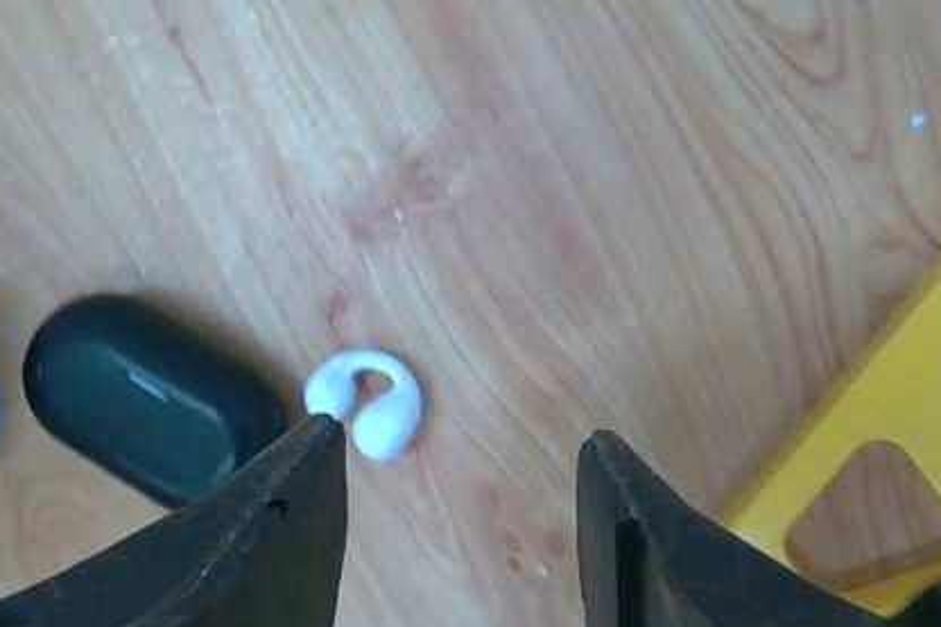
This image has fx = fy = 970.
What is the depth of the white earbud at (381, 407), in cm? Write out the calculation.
True span ~ 2.7 cm
Edge pixels: (323, 363), (414, 433)
Apparent span = sqrt((414 - 323)**2 + (433 - 363)**2) = 115 px
Depth = focal length * true span / apparent span = 970 * 2.7 / 115 = 22.8 cm
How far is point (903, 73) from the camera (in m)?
0.214
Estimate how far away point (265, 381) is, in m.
0.228
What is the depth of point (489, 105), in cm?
22.7
